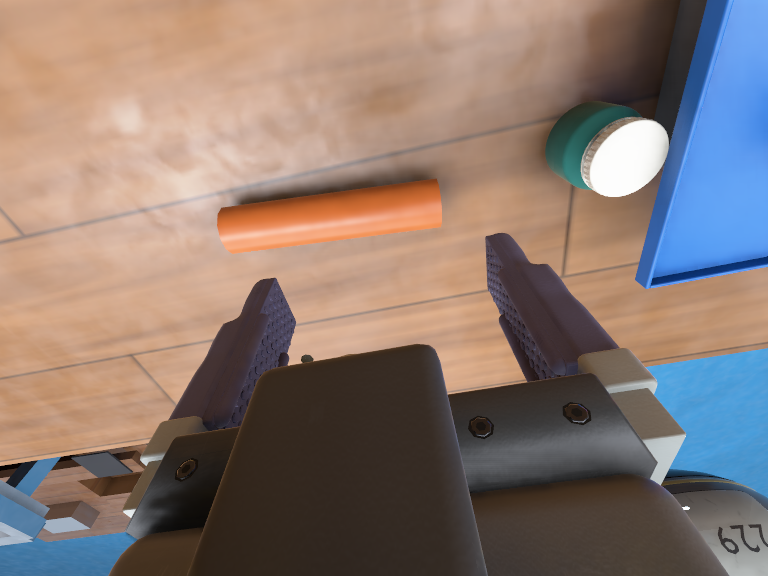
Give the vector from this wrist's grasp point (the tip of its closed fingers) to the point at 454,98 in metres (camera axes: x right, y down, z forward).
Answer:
(0.048, -0.126, 0.070)

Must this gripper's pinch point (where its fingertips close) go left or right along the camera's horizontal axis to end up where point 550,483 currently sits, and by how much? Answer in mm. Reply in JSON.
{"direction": "right", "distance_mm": 28}

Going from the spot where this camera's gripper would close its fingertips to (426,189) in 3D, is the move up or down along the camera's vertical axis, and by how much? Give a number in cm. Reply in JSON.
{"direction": "up", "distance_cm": 6.6}

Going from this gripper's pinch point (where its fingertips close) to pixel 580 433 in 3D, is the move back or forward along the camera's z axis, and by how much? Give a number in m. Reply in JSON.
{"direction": "back", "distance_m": 0.098}

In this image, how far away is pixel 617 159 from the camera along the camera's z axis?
198 mm

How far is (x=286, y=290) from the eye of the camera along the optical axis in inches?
12.36

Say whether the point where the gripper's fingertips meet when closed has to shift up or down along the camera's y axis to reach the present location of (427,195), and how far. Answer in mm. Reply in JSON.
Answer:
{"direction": "up", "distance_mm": 61}

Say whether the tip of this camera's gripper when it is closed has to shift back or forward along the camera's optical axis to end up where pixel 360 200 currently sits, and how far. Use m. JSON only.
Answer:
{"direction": "forward", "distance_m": 0.079}

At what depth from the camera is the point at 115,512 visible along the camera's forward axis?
6.285 ft

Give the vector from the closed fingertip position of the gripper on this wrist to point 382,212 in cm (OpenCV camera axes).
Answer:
(-0.1, -5.0, 7.9)

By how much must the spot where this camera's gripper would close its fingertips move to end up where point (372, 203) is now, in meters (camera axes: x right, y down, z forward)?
(-0.008, -0.056, 0.078)

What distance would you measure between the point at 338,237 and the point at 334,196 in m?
0.029

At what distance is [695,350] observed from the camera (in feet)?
1.226

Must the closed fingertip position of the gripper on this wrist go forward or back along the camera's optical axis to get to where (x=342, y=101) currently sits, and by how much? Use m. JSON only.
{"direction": "forward", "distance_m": 0.070}

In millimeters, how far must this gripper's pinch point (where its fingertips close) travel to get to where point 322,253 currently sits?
147

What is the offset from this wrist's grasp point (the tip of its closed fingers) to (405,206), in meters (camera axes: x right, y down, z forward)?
(0.015, -0.054, 0.077)

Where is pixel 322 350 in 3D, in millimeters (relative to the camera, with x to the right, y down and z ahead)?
(-65, 66, 359)

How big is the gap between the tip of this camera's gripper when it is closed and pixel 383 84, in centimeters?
14.7

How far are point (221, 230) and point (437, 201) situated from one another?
0.509ft

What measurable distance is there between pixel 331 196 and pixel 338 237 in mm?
30
